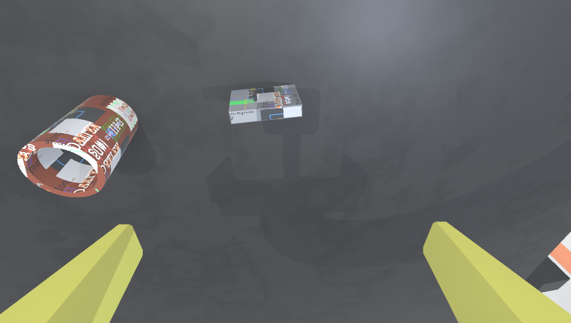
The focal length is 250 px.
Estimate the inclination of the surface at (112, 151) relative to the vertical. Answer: 2°
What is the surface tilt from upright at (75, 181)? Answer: 1°
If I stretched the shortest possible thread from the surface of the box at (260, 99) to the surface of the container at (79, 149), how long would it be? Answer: 85 millimeters
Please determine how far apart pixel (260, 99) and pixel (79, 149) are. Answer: 123 millimeters
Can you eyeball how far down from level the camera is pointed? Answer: 52°
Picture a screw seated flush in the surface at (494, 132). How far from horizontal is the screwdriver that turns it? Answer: 90°
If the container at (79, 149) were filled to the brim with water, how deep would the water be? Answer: 71 millimeters
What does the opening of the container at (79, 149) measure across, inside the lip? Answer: 38 millimeters
